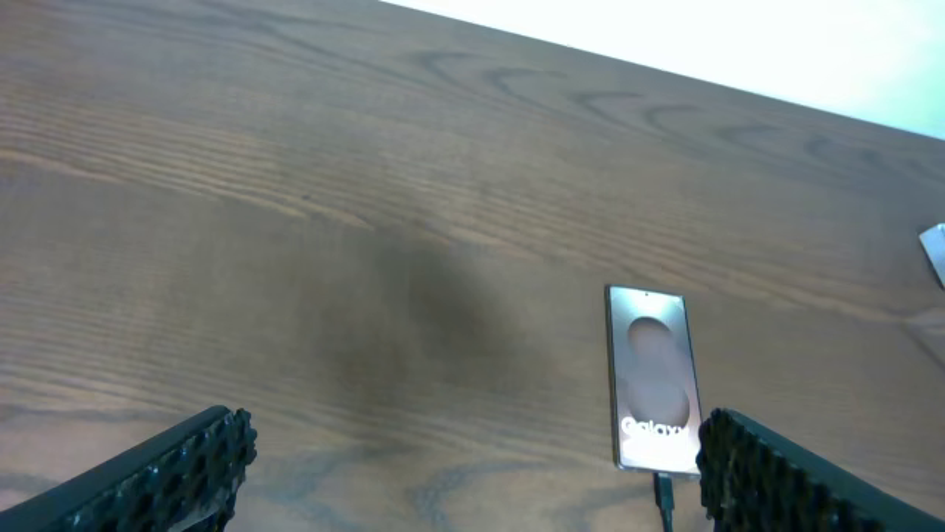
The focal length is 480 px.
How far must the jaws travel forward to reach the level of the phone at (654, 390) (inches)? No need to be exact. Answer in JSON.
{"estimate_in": 10}
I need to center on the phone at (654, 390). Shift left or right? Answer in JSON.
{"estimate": "right"}
